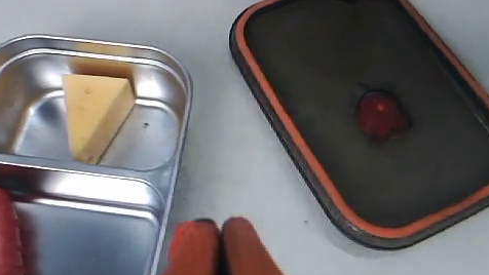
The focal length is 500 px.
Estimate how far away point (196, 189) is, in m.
0.365
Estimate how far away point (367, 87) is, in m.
0.392
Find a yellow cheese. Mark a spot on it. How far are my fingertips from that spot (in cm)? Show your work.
Where the fingertips would meet: at (221, 258), depth ≈ 12.0 cm
Yellow cheese: at (98, 101), depth ≈ 36.5 cm
Forward = object depth - fingertip depth = 36.5 - 12.0 = 24.5 cm
Right of the fingertips ≈ -8.5 cm
Down from the fingertips ≈ -4.8 cm
Total distance = sqrt(forward^2 + right^2 + down^2) = sqrt(24.5^2 + (-8.5)^2 + (-4.8)^2) = 26.4 cm
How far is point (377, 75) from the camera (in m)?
0.396
